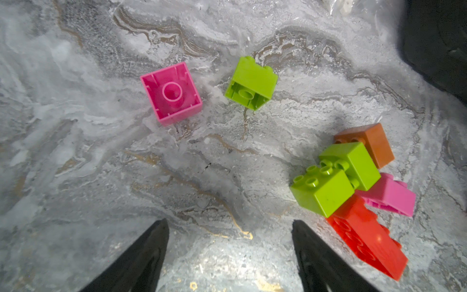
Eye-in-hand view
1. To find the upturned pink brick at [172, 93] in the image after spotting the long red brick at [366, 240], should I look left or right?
left
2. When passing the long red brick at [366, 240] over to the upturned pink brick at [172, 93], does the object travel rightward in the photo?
no
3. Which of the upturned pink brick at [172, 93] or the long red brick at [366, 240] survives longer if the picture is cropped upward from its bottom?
the upturned pink brick
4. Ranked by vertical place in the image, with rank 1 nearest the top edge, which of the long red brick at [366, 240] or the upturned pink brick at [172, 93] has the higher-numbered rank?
the long red brick
